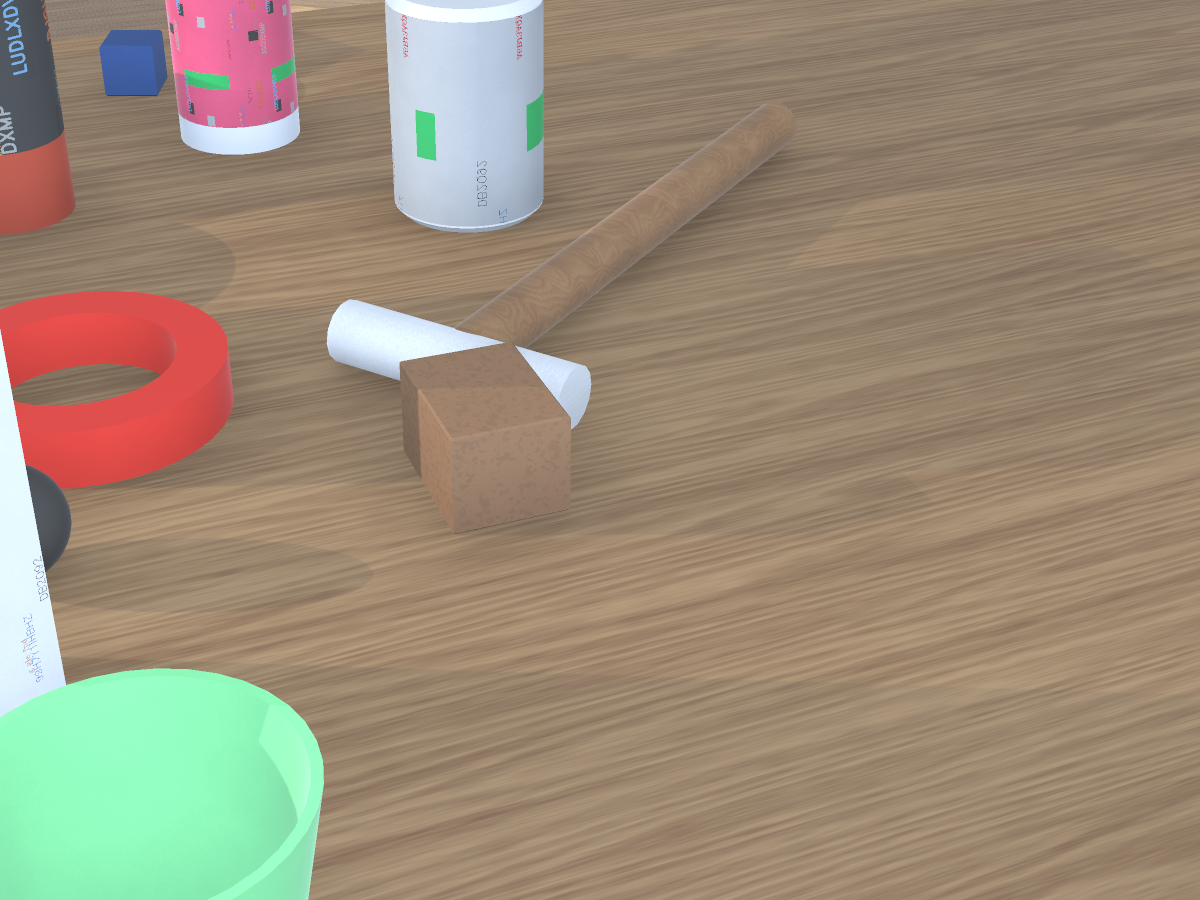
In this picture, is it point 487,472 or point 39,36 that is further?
point 39,36

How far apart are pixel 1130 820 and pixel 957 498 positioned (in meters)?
0.17

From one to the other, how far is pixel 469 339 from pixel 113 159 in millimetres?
318

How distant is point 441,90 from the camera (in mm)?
805

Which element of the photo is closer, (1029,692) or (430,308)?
(1029,692)

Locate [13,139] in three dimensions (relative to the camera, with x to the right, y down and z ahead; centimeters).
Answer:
(-27.3, -14.5, 81.4)

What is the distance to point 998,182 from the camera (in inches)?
35.79

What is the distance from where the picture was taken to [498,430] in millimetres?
611

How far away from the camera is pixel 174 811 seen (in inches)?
17.62

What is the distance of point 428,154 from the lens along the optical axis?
82.5cm

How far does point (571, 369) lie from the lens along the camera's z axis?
26.66 inches

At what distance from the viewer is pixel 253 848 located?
44.4cm

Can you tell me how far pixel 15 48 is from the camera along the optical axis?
2.613 feet

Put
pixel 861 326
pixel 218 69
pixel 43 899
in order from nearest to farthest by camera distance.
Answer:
pixel 43 899
pixel 861 326
pixel 218 69

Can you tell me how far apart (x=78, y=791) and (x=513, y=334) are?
32.6 cm

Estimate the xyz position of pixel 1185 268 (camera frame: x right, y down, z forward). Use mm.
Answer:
(276, -86, 824)

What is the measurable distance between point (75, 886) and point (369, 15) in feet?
2.59
